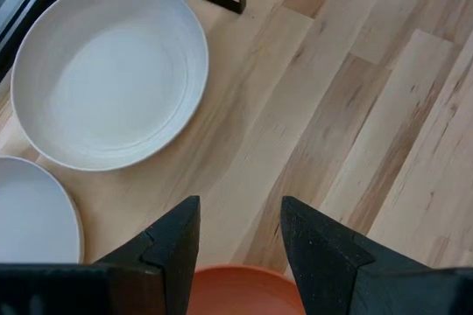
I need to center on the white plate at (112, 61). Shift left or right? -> Left.
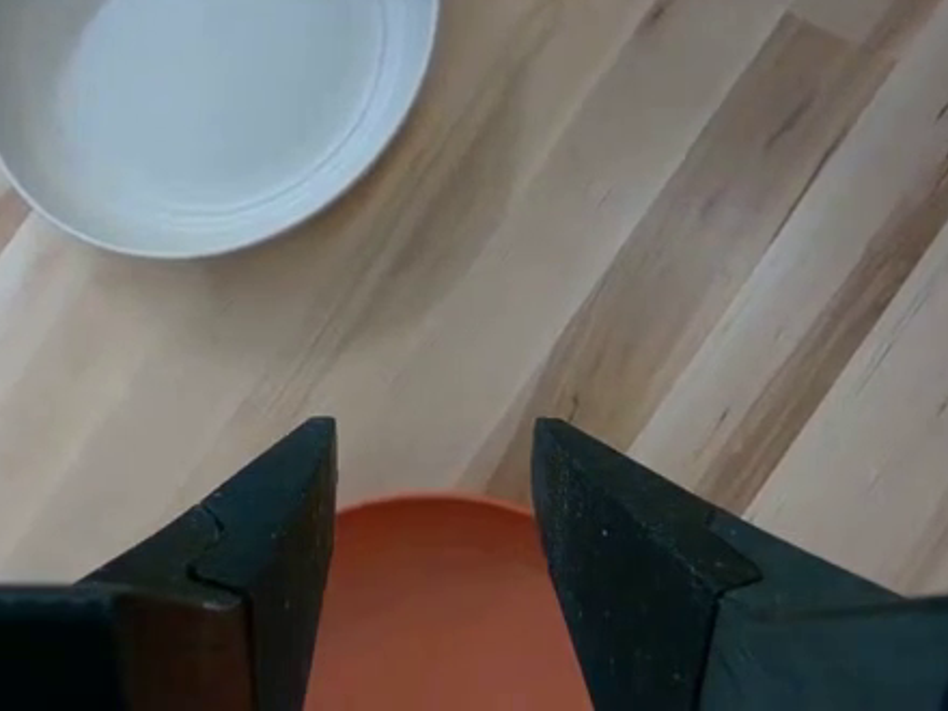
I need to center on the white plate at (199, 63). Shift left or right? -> Left.
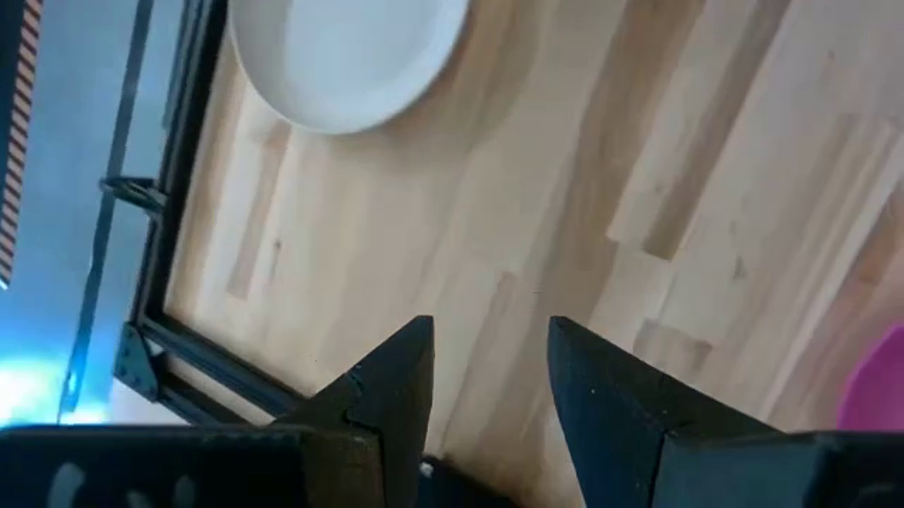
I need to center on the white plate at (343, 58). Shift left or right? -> Left.
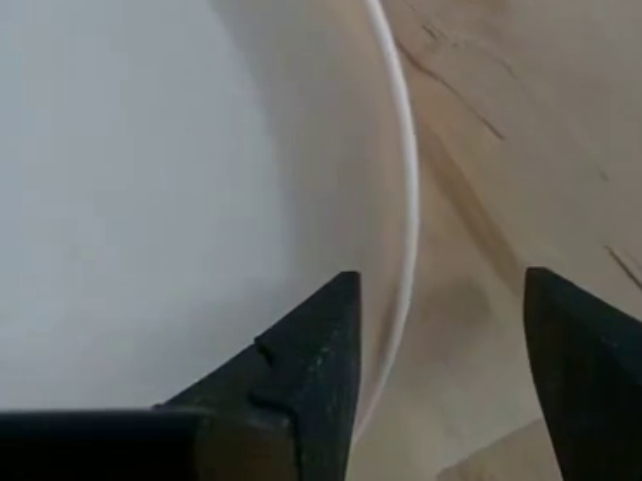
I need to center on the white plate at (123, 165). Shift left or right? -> Left.
